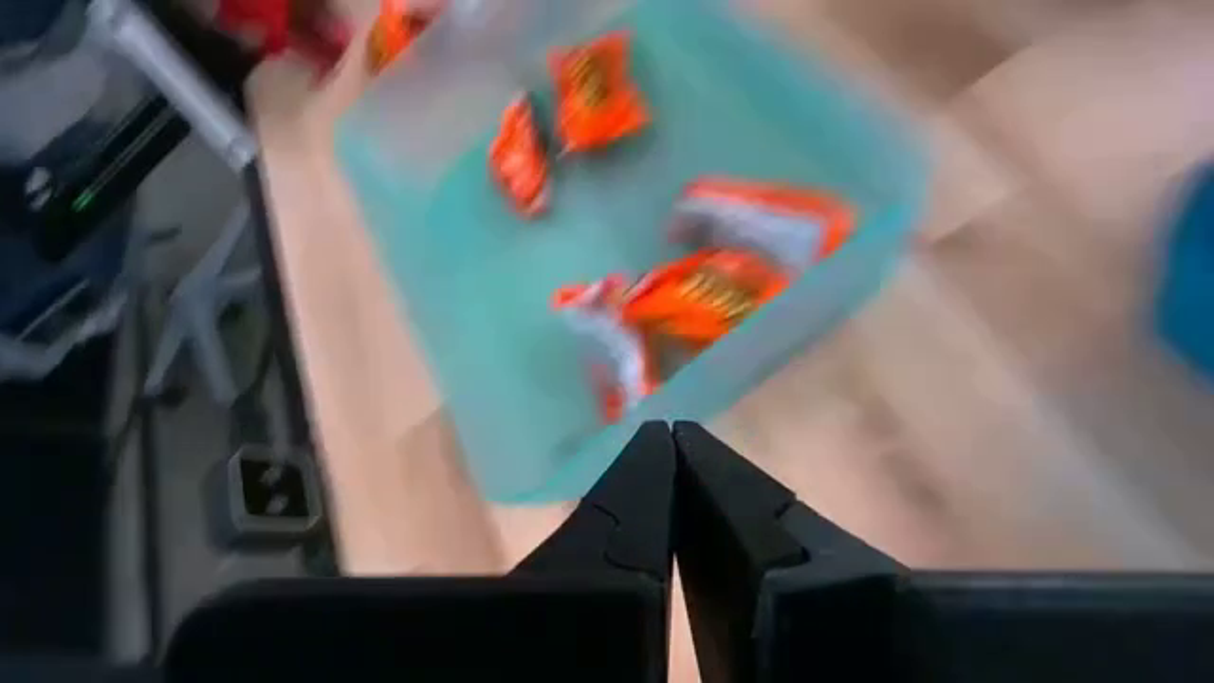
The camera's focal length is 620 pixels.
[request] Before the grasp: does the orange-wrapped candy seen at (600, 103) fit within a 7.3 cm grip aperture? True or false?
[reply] true
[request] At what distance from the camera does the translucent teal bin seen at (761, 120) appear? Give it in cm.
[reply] about 29.5 cm
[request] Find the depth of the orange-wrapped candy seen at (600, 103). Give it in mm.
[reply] about 319 mm
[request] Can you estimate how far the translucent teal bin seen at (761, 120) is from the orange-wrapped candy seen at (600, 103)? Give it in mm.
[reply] about 84 mm
